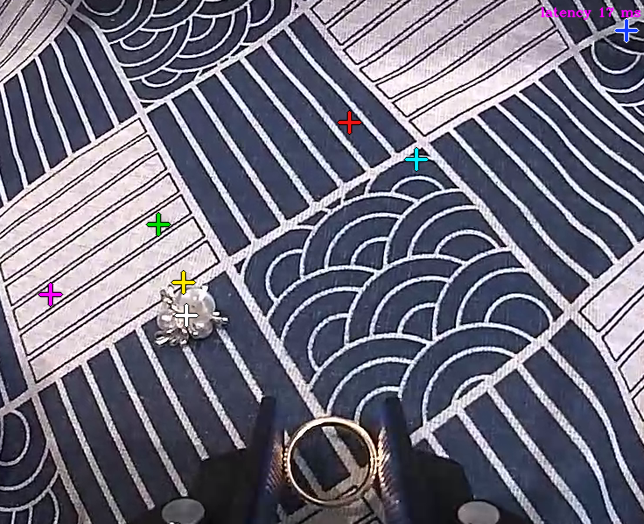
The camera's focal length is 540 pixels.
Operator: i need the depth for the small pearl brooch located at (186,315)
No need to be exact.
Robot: Around 16 cm
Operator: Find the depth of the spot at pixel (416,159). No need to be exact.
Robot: Around 17 cm
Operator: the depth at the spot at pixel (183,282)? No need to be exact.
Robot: Around 16 cm
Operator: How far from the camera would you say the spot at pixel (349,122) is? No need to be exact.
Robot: Around 18 cm
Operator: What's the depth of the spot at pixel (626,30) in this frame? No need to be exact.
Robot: Around 17 cm
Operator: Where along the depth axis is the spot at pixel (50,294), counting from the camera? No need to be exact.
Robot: Around 17 cm
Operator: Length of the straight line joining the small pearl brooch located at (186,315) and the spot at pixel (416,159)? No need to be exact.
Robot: Around 9 cm
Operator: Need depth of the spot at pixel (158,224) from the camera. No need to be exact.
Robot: Around 17 cm
